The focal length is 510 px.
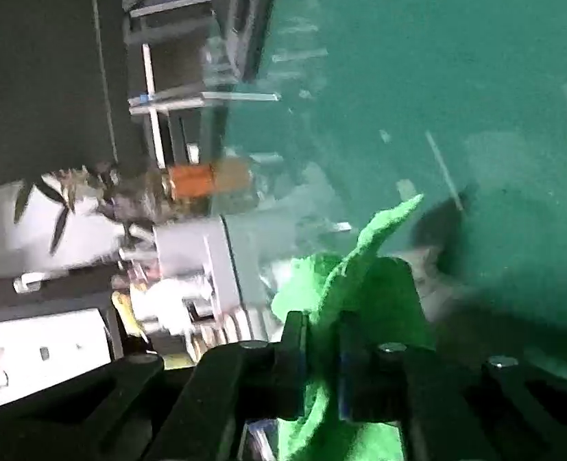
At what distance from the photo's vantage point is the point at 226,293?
63.2 centimetres

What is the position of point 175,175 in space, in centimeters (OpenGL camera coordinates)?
(-15.1, 7.5, -69.9)

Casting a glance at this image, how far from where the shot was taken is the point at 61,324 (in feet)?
3.545

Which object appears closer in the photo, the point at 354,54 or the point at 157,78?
the point at 354,54

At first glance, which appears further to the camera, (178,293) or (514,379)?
(178,293)

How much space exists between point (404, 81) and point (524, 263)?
0.290 feet

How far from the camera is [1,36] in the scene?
33.2 centimetres

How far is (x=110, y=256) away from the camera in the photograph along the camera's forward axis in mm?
1313

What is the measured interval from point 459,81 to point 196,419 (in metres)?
0.136

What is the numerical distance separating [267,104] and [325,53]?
0.131 m

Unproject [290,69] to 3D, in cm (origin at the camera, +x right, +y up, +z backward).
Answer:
(0.4, 10.5, -32.2)

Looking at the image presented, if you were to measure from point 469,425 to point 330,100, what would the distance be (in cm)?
22.3

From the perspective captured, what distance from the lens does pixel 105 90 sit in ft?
1.418

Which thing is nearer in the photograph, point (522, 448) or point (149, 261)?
point (522, 448)

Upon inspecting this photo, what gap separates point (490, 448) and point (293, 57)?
29.1 cm

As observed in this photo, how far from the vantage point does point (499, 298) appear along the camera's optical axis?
0.156 meters

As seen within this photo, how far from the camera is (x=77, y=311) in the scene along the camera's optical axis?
1.156 metres

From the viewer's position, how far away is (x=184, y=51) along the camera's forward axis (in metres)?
1.549

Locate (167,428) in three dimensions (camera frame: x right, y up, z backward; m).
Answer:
(-0.017, -0.028, -0.067)

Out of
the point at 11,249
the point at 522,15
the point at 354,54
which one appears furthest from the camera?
the point at 11,249

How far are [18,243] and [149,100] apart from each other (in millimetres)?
579

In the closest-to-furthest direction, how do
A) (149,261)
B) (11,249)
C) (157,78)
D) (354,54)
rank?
(354,54) → (149,261) → (11,249) → (157,78)

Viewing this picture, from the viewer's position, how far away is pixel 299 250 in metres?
0.370
